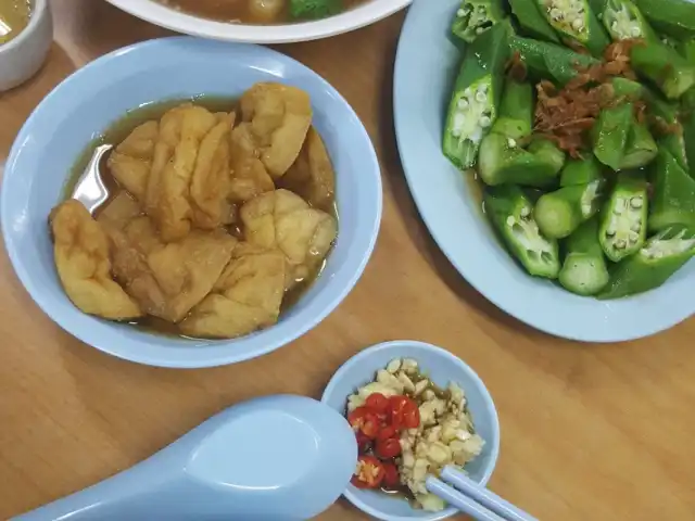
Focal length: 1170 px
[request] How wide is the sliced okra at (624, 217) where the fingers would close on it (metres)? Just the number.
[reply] 0.02
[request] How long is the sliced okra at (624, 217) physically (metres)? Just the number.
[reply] 0.04
